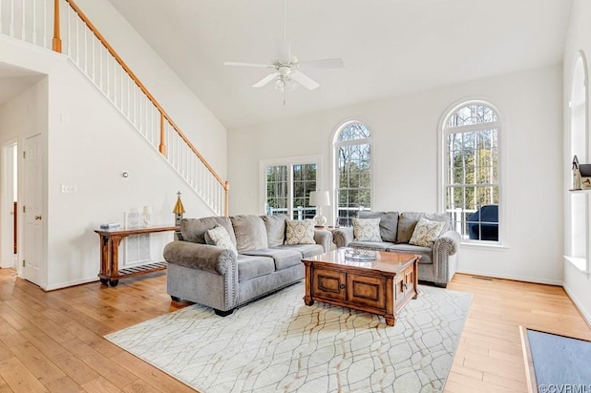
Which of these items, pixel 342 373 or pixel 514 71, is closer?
pixel 342 373

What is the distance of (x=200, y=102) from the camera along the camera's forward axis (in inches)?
293

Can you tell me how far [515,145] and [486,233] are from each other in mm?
1366

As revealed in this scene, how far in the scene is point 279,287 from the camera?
3.82m

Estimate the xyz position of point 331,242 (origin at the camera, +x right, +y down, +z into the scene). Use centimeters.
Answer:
(57, 73, 498)

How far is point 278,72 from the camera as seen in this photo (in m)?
3.31

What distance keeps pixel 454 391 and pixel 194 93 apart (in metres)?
7.23

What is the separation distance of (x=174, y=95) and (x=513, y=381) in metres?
7.23

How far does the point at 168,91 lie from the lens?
22.4ft

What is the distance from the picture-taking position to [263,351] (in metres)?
2.45

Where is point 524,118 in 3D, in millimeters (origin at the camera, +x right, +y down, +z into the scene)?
(3281, -1114, 4538)

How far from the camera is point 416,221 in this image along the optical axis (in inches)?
194

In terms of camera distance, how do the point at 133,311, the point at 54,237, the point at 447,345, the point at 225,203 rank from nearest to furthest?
the point at 447,345 < the point at 133,311 < the point at 54,237 < the point at 225,203

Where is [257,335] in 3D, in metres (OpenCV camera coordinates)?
(-0.33, 1.21, 2.73)

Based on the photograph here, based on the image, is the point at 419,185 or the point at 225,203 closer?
the point at 419,185

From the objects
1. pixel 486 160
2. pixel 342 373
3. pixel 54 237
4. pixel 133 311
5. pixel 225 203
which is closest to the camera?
pixel 342 373

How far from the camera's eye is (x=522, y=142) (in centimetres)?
454

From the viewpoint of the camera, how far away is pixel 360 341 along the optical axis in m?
2.64

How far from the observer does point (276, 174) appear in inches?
285

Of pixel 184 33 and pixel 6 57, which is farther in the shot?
pixel 184 33

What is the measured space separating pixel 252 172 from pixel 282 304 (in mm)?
4556

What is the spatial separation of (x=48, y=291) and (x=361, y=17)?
18.1 ft

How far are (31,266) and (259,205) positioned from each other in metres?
4.24
